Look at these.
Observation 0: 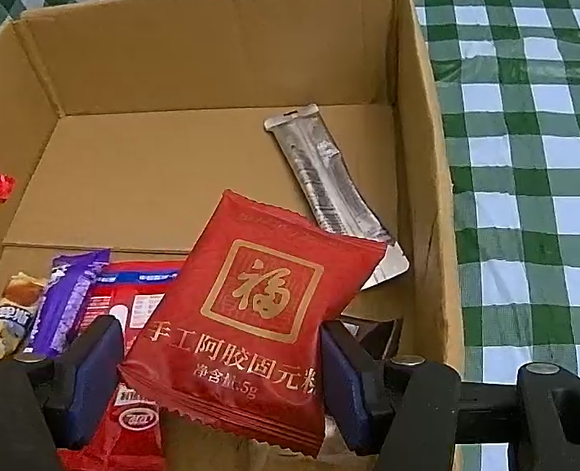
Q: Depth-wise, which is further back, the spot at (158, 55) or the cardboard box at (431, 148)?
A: The spot at (158, 55)
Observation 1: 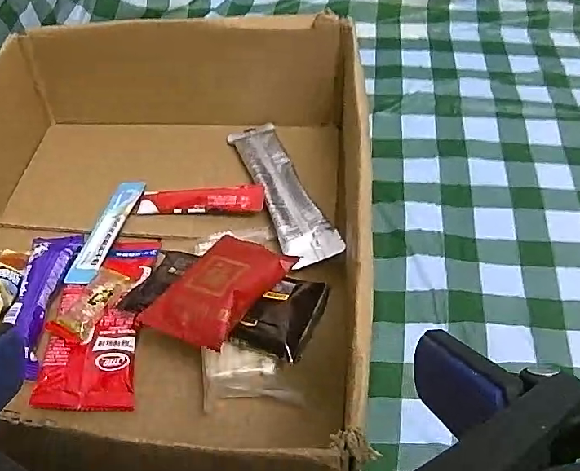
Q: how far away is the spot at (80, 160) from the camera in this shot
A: 0.498m
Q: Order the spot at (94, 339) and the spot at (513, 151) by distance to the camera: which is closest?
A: The spot at (94, 339)
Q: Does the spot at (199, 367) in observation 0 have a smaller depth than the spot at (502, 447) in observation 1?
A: No
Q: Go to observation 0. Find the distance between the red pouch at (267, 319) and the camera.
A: 0.151m
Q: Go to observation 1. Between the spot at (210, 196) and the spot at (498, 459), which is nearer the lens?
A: The spot at (498, 459)
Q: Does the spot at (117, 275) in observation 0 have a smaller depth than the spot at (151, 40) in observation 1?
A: Yes
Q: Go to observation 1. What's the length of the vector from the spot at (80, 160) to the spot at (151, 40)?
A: 0.120m
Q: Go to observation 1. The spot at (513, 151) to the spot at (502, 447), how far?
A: 0.488m
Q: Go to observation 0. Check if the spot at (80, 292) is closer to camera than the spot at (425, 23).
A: Yes
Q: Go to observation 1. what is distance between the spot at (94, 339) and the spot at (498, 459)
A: 0.331m
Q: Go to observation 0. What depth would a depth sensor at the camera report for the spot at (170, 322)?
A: 0.149m
